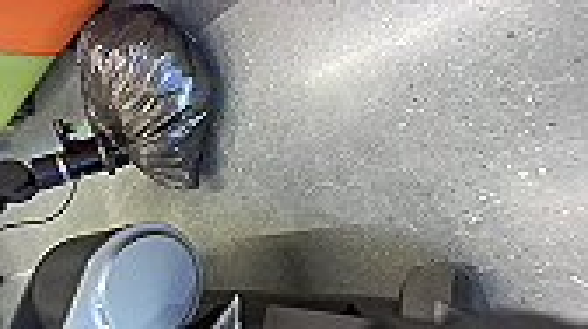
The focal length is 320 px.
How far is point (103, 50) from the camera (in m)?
0.531
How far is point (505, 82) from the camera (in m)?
0.348
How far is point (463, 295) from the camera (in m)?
0.327
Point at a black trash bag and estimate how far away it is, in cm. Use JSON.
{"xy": [145, 71], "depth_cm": 51.6}
